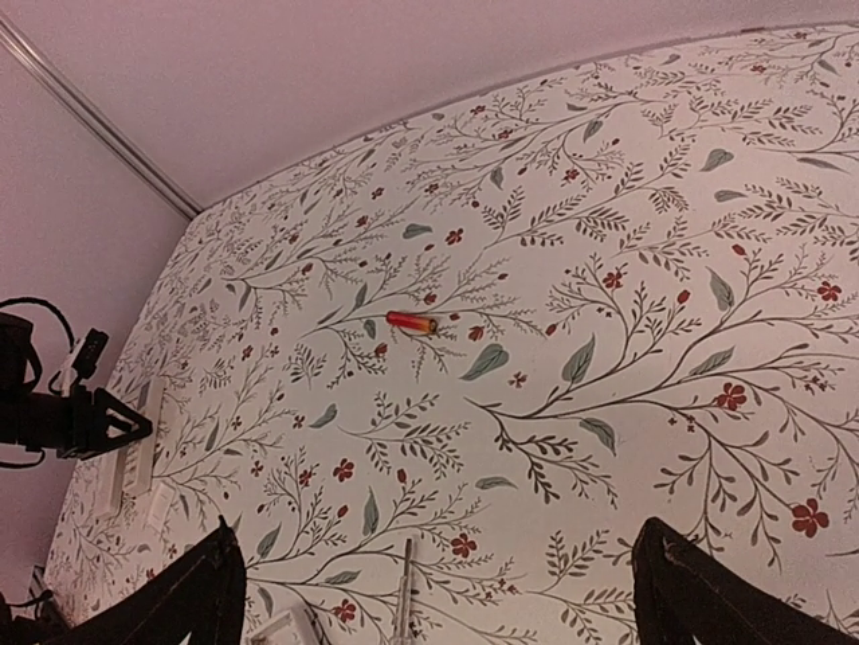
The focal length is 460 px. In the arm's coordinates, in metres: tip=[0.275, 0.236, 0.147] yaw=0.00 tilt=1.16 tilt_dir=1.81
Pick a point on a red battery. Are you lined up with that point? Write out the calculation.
Red battery: at (410, 321)
Spot straight below the gripper: (578, 581)
Error right in the image ~ -0.090 m
Error up in the image ~ 0.186 m
Image right, in the arm's axes = (cos(yaw), sin(yaw)) = (cos(0.00), sin(0.00)) = (1.000, 0.000)
Image up, in the arm's axes = (-sin(yaw), cos(yaw)) = (0.000, 1.000)
Move = error right * image right + error up * image up = -0.090 * (1.000, 0.000) + 0.186 * (0.000, 1.000) = (-0.090, 0.186) m
Goal = tip + move = (0.275, 0.236) + (-0.090, 0.186) = (0.185, 0.422) m
Distance to move = sqrt((-0.090)**2 + 0.186**2) = 0.207 m
Lined up (within 0.02 m)? 0.207 >= 0.02, so no
